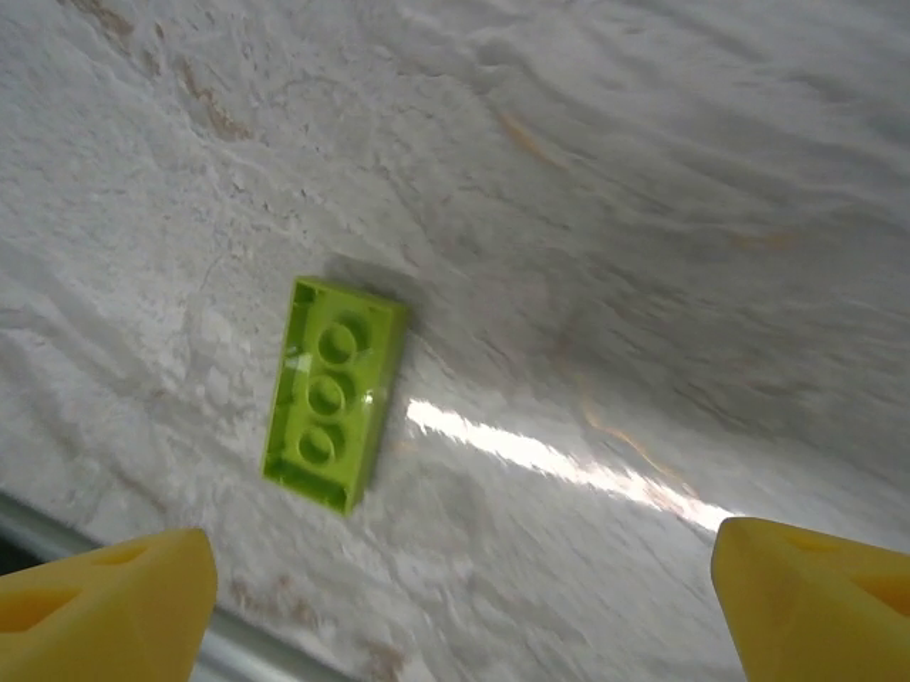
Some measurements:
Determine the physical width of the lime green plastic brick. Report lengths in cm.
3.3

